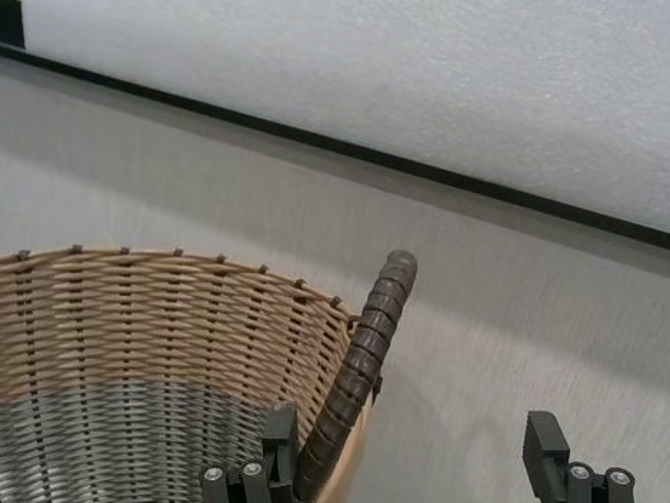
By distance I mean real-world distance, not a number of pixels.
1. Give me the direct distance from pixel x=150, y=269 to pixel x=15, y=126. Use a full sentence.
The direct distance between pixel x=150, y=269 and pixel x=15, y=126 works out to 34.9 centimeters.
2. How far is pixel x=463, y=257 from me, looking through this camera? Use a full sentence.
Pixel x=463, y=257 is at a depth of 48.0 centimeters.
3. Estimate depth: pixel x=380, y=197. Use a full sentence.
Judging by eye, pixel x=380, y=197 is 50.0 centimeters from the camera.
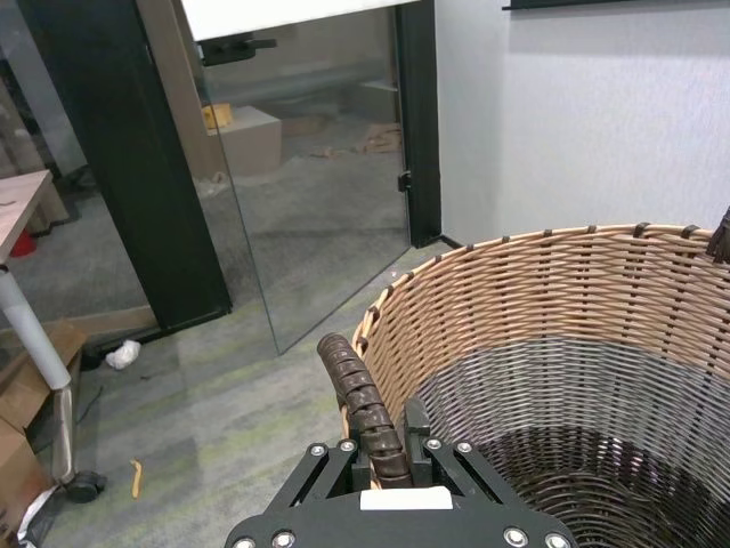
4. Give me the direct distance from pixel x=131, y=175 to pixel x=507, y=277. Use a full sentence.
The direct distance between pixel x=131, y=175 and pixel x=507, y=277 works out to 146.5 centimeters.
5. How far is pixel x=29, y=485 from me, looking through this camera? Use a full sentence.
Pixel x=29, y=485 is at a depth of 116.6 centimeters.
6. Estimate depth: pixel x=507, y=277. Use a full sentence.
Judging by eye, pixel x=507, y=277 is 40.3 centimeters from the camera.
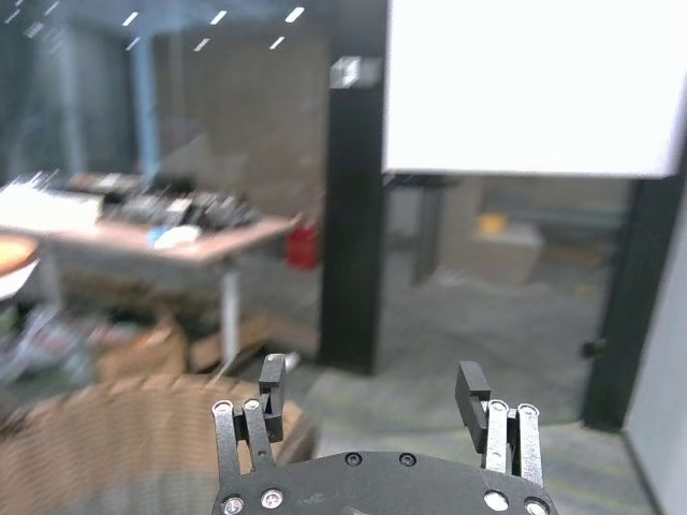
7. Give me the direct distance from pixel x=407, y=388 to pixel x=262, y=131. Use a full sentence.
The direct distance between pixel x=407, y=388 and pixel x=262, y=131 works out to 131.4 centimeters.
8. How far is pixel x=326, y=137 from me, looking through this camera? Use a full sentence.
Pixel x=326, y=137 is at a depth of 178.2 centimeters.
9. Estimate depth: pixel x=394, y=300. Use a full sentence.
Judging by eye, pixel x=394, y=300 is 170.7 centimeters from the camera.
